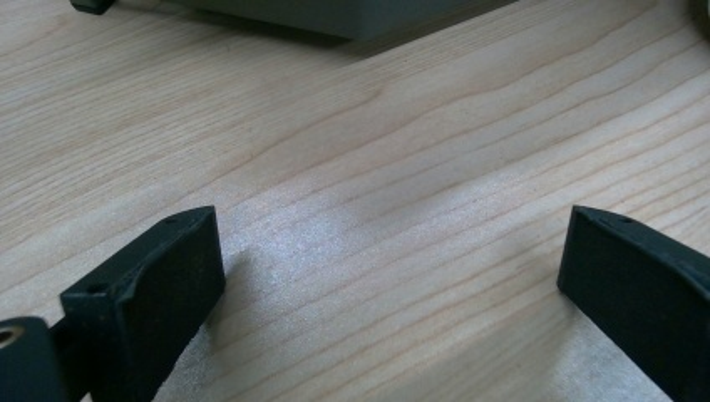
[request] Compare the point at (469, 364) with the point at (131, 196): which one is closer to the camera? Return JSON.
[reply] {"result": "point at (469, 364)"}
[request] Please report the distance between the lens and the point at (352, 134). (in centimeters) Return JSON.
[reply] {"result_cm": 11.7}
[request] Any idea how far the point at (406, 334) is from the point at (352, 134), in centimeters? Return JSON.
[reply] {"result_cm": 6.2}
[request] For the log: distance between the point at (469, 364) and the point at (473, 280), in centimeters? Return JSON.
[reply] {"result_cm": 2.1}
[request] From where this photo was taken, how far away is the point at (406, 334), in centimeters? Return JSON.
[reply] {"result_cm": 9.0}
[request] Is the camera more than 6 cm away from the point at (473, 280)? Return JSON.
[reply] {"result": true}
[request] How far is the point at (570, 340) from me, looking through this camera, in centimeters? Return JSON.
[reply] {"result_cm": 8.9}
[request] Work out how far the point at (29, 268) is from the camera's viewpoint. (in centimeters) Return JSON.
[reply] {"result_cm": 9.7}
